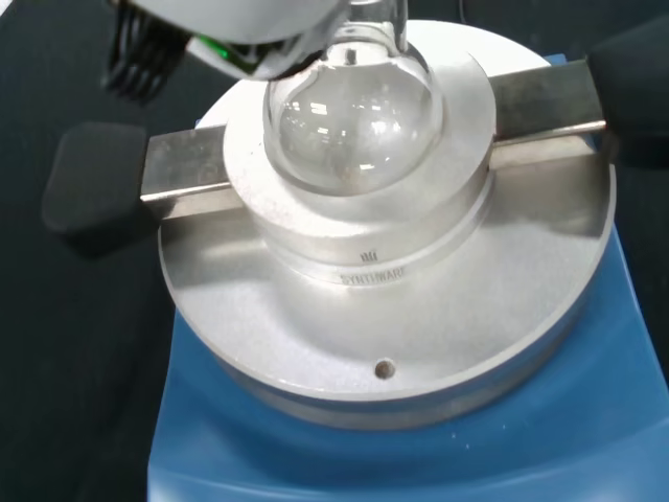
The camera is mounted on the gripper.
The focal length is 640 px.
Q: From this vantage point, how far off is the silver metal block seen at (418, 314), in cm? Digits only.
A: 18.4
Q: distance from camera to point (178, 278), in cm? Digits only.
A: 21.0
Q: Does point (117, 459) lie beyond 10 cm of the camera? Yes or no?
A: yes
